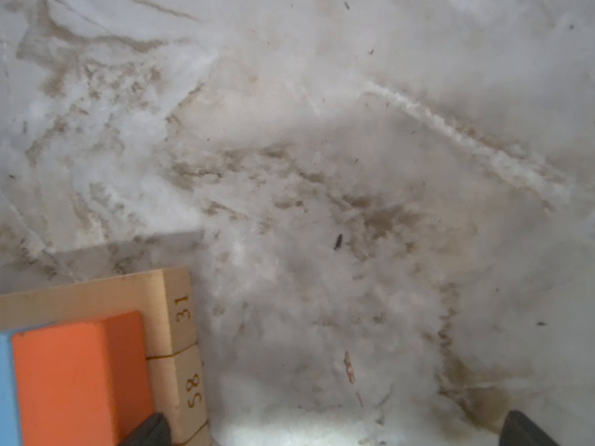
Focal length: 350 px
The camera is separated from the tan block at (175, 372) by 104 millimeters.
